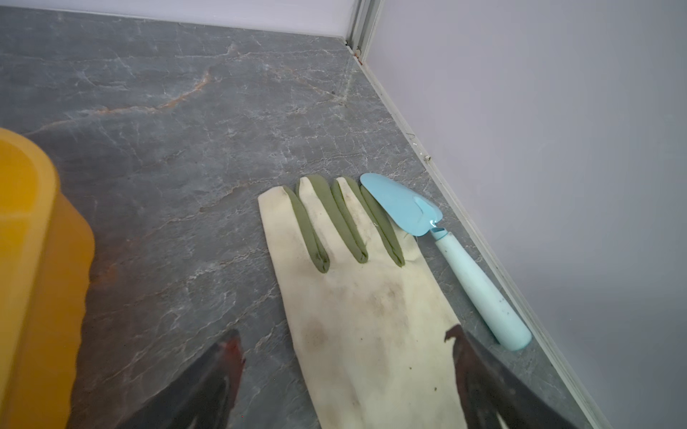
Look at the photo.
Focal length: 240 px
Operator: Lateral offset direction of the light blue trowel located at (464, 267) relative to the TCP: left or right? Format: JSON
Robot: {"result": "right"}
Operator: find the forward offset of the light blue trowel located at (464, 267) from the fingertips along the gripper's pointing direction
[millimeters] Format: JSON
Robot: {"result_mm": 111}
